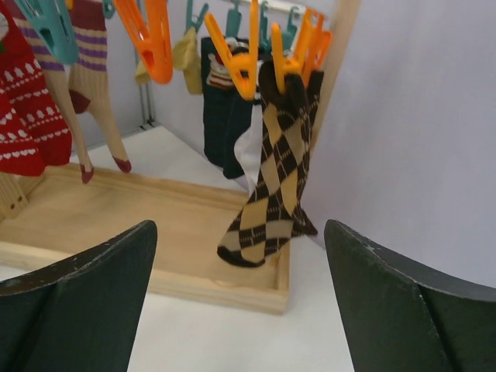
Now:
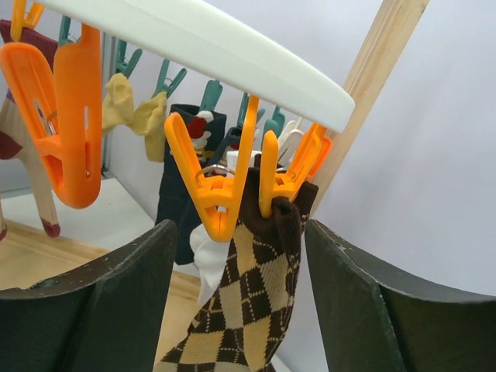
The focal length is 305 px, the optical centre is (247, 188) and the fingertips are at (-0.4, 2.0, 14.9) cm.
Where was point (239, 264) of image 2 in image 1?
[271, 139]
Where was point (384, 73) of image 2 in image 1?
out of view
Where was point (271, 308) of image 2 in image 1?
[296, 162]
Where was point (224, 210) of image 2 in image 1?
[246, 75]
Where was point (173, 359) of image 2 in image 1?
[234, 227]
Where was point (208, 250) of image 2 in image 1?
[249, 154]
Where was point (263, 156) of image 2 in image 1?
[272, 42]
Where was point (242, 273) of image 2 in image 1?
[273, 145]
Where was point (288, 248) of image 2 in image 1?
[299, 106]
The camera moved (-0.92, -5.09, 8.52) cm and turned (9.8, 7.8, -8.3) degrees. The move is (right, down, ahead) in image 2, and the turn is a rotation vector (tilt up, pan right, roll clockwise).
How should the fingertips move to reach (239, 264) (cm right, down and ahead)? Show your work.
Same point in image 1: (271, 139)
Lens distortion: small
Corrected for the turn = (271, 139) rotated by (-9.8, -7.8, 8.3) degrees = (232, 192)
Shift in y = 192 − 264 = -72 px
Pixels from centre = 192 − 188 = 4 px
Depth = (focal length × move down − pixels from centre × move ahead) ÷ shift = (305 × (-5.09) − 4 × 8.52) ÷ (-72) = (-1552.45 − 34.08) ÷ (-72) = -1586.53 ÷ (-72) = 22.0 cm
Right of the camera = (x − centre x) × depth ÷ focal length = (239 − 247) × 22.0 ÷ 305 = -0.6 cm
Down from the camera = (y − centre y) × depth ÷ focal length = (264 − 188) × 22.0 ÷ 305 = 5.5 cm
From the fingertips = (right, down, depth) − fingertips = (-0.6, 5.5, 22.0) − (-0.4, 2.0, 14.9) = (-0.2, 3.5, 7.1) cm
Between the fingers? no
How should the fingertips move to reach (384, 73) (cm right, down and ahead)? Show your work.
Same point in image 1: out of view, so can't triangulate
Estimated depth ≈ 21.9 cm
Right of the camera ≈ 9.9 cm
Down from the camera ≈ -8.4 cm
From the fingertips = (right, down, depth) − fingertips = (9.9, -8.4, 21.9) − (-0.4, 2.0, 14.9) = (10.3, -10.4, 7.0) cm
Between the fingers? no
